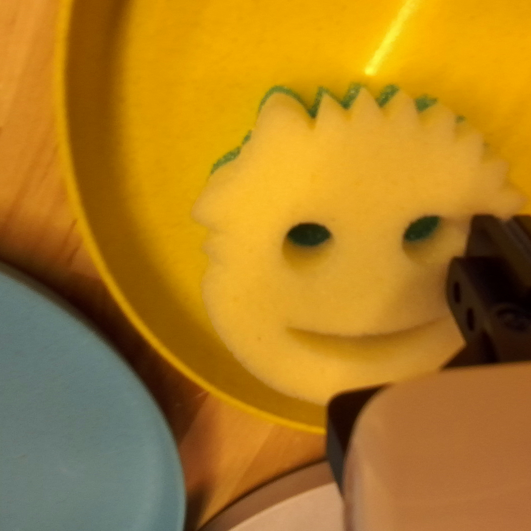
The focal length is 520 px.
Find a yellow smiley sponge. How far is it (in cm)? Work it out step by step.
Position in the image: (339, 203)
Endpoints: (278, 390), (405, 95)
Span in pixels = √((405 - 278)² + (390 - 95)²) = 321 px
Real span ≈ 9.8 cm
Distance = focal length × real span / span in pixels = 520 × 9.8 / 321 = 15.9 cm
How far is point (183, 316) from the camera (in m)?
0.192
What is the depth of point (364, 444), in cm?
7.2
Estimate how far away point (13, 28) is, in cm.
15.2
